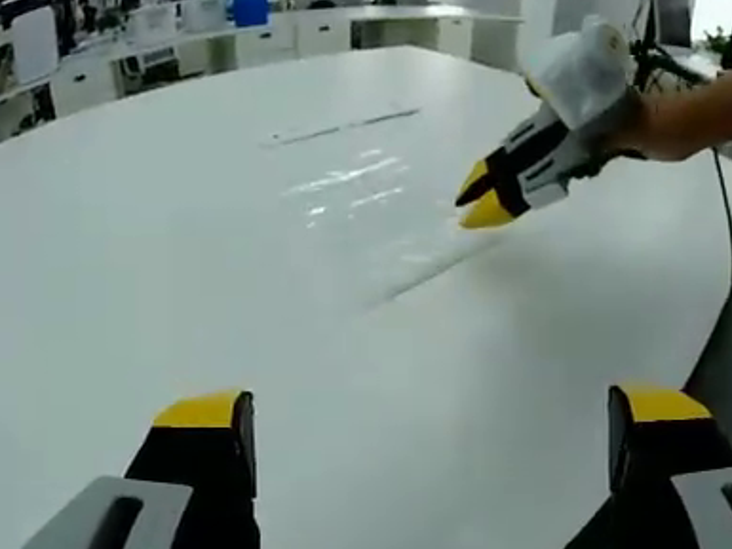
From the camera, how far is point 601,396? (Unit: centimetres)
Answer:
23.8 cm
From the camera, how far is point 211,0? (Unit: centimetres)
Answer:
202.9 cm
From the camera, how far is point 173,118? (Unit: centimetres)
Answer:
70.7 cm
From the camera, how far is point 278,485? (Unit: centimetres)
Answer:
21.1 cm
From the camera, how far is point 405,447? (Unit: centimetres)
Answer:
22.9 cm
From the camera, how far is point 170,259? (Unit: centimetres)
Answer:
37.2 cm
